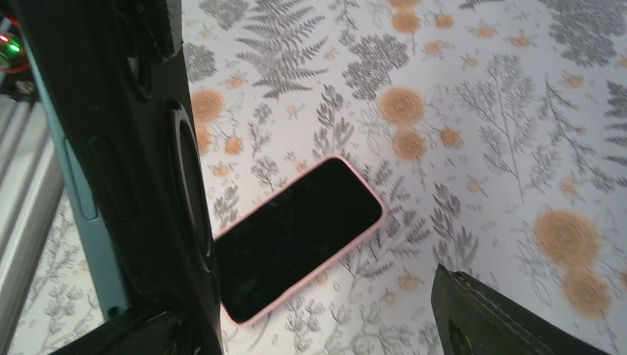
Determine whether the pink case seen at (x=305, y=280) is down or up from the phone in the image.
down

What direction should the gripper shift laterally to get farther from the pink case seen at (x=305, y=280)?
right

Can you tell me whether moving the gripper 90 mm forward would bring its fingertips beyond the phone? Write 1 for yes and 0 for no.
0

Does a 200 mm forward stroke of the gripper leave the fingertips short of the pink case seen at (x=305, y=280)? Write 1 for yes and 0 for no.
0

